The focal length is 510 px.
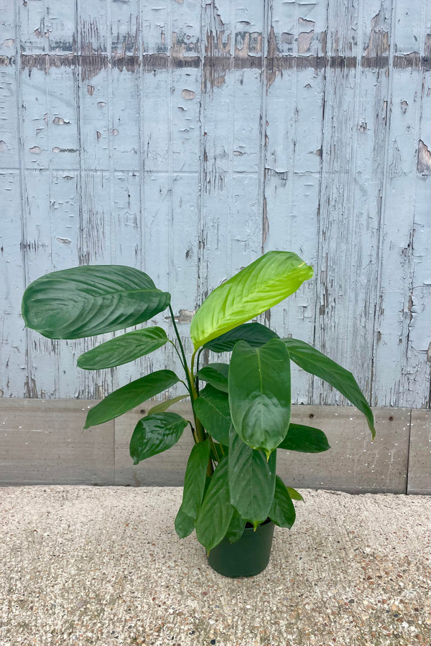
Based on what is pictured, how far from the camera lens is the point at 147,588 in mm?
1272

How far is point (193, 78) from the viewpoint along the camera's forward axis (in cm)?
159

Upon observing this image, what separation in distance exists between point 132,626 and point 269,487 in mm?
493

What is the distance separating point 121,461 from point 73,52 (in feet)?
4.44

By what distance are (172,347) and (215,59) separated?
0.92 m

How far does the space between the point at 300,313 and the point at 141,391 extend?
2.31 feet

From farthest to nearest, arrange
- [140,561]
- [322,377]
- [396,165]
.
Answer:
[396,165]
[140,561]
[322,377]

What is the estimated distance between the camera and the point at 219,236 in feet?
5.46

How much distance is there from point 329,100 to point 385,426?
1082 millimetres

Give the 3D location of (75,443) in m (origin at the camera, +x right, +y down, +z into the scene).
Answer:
(-0.49, 0.42, 1.78)

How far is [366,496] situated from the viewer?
5.72 feet

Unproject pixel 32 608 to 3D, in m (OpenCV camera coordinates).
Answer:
(-0.43, 0.68, 1.21)

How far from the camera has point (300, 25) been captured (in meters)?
1.57

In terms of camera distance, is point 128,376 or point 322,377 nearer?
point 322,377

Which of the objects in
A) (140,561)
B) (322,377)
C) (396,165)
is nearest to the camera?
(322,377)

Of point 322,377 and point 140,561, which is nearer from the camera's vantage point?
point 322,377

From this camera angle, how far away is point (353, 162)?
1.62 meters

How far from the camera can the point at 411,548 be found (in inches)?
56.8

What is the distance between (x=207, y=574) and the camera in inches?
52.3

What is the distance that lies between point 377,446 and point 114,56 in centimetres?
155

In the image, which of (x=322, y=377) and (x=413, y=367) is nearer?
(x=322, y=377)

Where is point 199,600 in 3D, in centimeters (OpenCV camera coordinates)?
(-4, 67, 123)

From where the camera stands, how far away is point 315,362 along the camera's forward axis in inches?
43.8
